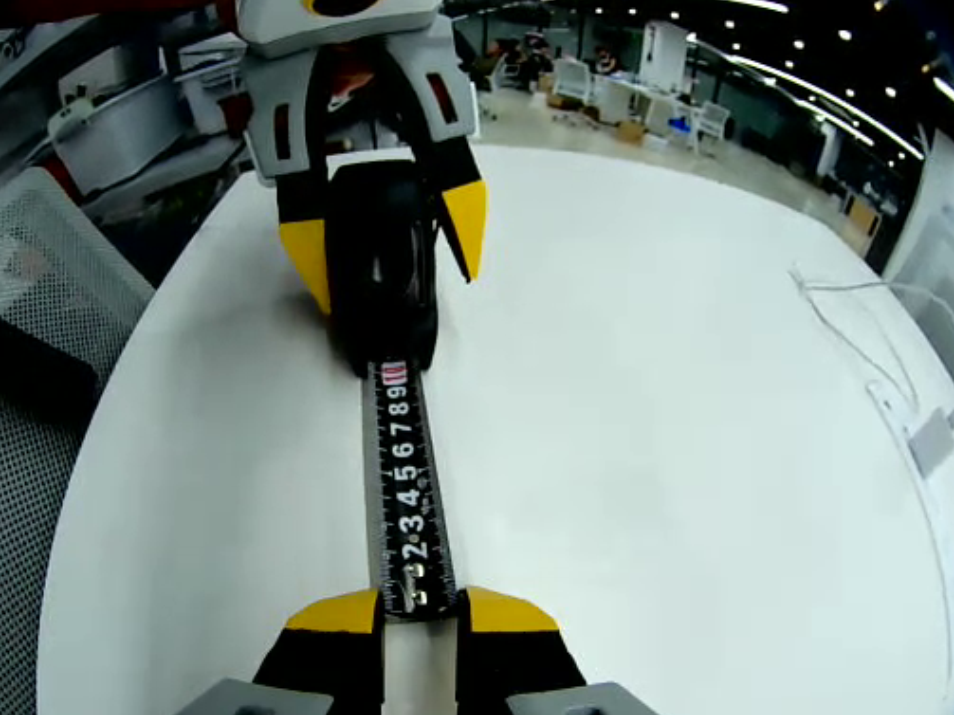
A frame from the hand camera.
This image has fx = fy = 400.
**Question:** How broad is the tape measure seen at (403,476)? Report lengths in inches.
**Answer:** 1 inch

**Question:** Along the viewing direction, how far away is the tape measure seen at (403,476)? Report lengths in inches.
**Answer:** 6 inches

